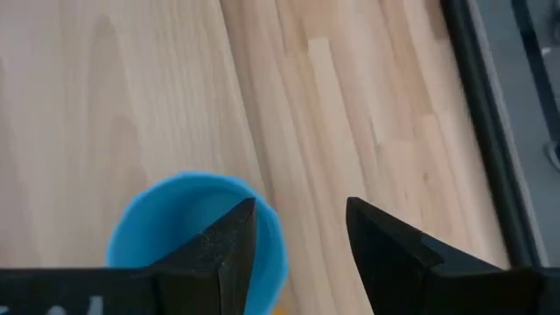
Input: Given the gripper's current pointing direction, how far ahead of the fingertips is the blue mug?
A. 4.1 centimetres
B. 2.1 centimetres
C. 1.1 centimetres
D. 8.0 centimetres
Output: A.
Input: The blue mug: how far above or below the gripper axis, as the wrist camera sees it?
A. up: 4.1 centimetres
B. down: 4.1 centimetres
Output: B.
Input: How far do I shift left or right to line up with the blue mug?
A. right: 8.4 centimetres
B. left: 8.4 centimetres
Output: B.
